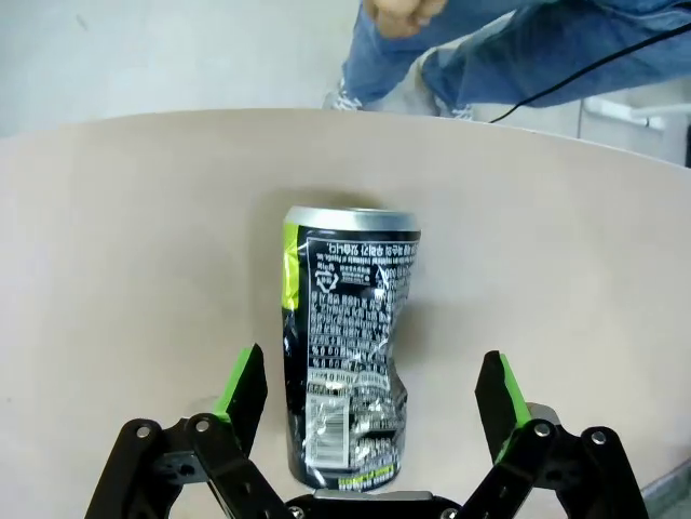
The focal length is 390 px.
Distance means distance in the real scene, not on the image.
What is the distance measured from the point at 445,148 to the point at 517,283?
2.94 inches

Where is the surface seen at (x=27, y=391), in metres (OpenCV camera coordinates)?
(-0.181, 0.062, 0.156)

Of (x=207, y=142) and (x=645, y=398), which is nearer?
(x=207, y=142)

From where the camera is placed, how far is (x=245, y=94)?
2.676 ft

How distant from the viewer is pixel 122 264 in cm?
15.7

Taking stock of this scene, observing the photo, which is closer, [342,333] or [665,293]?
[342,333]

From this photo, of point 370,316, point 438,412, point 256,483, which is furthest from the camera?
point 438,412

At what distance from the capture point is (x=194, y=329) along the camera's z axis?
0.166m

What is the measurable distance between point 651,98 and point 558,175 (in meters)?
1.363

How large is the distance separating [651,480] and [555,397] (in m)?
0.185

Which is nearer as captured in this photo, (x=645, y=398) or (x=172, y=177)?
(x=172, y=177)

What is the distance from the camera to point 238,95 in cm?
81.2

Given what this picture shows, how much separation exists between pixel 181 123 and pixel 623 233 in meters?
0.238

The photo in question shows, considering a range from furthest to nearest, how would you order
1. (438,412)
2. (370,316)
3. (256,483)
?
(438,412), (370,316), (256,483)

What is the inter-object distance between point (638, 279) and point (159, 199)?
0.265m

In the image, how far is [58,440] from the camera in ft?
0.532

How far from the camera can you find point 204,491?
0.607 ft

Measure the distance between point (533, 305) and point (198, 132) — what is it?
181 millimetres

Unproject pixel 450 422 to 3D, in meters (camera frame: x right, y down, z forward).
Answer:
(0.051, 0.074, 0.191)

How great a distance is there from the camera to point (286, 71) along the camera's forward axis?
83.3 cm

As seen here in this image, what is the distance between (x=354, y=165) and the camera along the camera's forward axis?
164 millimetres

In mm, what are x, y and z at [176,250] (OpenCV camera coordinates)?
(-78, -13, 159)

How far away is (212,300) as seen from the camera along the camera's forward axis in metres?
0.165
